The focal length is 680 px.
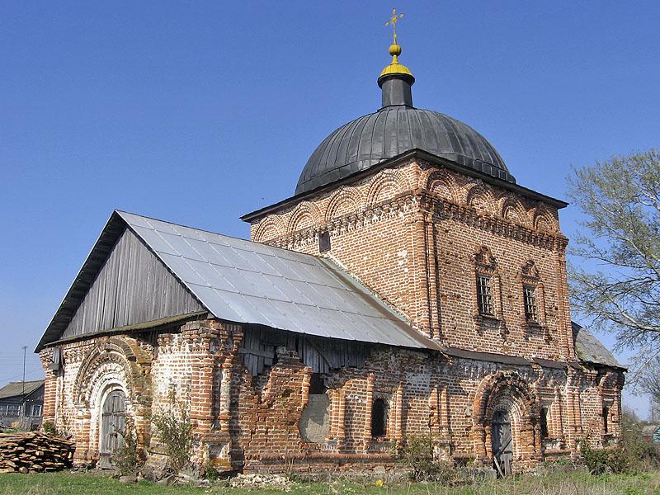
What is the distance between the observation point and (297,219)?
56.3 feet

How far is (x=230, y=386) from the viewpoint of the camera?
401 inches

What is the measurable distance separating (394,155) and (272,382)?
23.2 feet

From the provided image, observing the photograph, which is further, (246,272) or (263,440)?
(246,272)

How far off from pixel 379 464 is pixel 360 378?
1547 millimetres

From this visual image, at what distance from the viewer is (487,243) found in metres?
15.8

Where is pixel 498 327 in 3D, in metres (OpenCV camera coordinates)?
(3.77, 1.80, 15.26)

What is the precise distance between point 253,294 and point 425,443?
4085mm

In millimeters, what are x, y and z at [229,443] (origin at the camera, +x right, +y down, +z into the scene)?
(-1464, 2862, 9969)

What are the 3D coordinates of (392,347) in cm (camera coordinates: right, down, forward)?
(114, 184, 1250)

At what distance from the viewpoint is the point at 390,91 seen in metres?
18.5

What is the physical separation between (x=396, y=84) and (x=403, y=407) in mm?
9429

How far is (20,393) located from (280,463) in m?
48.0

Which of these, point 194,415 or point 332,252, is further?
point 332,252

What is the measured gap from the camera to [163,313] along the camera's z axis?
438 inches

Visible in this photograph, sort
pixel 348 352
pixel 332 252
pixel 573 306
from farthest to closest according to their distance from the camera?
pixel 573 306
pixel 332 252
pixel 348 352

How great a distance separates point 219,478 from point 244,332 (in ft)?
7.06

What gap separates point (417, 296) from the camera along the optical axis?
13883 mm

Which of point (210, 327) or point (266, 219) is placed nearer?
point (210, 327)

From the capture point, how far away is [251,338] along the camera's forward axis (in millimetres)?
10633

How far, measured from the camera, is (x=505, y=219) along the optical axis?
640 inches

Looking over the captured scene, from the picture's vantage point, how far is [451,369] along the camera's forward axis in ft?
44.9

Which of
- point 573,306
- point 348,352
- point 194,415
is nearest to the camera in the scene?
point 194,415
